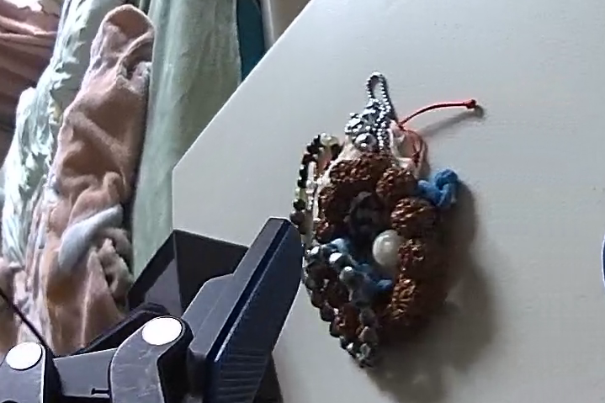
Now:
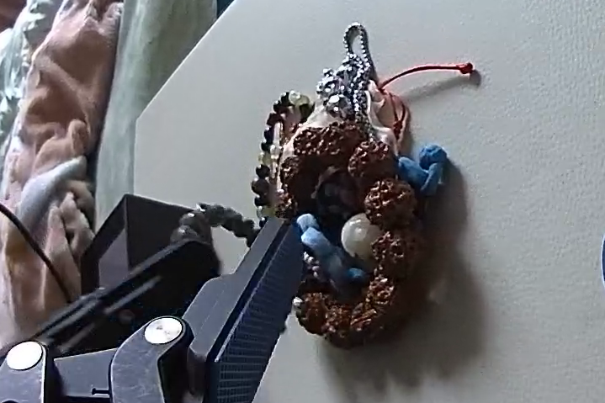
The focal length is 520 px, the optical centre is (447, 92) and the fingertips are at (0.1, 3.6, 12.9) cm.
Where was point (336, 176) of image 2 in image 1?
[366, 201]
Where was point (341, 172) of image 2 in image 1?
[370, 196]
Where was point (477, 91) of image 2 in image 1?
[481, 122]
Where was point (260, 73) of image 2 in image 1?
[291, 122]
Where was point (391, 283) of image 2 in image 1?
[413, 283]
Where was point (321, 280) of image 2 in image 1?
[351, 290]
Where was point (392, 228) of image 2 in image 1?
[414, 237]
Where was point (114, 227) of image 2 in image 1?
[160, 262]
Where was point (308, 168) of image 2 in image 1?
[342, 194]
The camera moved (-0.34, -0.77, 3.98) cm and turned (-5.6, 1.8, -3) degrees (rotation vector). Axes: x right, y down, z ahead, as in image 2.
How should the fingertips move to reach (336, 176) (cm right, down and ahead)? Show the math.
Same point in image 1: (366, 201)
Lens distortion: small
With the camera's turn undone = (366, 201) rotated by (5.6, -1.8, 3) degrees = (346, 145)
Shift in y = 145 − 176 = -31 px
Pixels from centre = 145 − 92 = 53 px
Depth = (focal length × move down − pixels from centre × move ahead) ÷ shift = (520 × (-0.77) − 53 × 3.98) ÷ (-31) = (-400.4 − 210.94) ÷ (-31) = -611.34 ÷ (-31) = 19.7 cm
Right of the camera ≈ -4.3 cm
Down from the camera ≈ 3.3 cm
Offset = (right, down, depth) − fingertips = (-4.3, 3.3, 19.7) − (0.1, 3.6, 12.9) = (-4.4, -0.3, 6.8) cm
Would the fingertips close on that exact spot? no
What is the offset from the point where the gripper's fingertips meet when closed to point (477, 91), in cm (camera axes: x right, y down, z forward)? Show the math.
Same point in image 1: (481, 122)
Lens distortion: too large to triangulate
Estimated depth ≈ 19.6 cm
Right of the camera = (x − centre x) × depth ÷ focal length = (477 − 447) × 19.6 ÷ 520 = 1.1 cm
Down from the camera = (y − centre y) × depth ÷ focal length = (91 − 92) × 19.6 ÷ 520 = 0.0 cm
Offset = (right, down, depth) − fingertips = (1.1, 0.0, 19.6) − (0.1, 3.6, 12.9) = (1.0, -3.6, 6.7) cm
Would the fingertips close on that exact spot? no
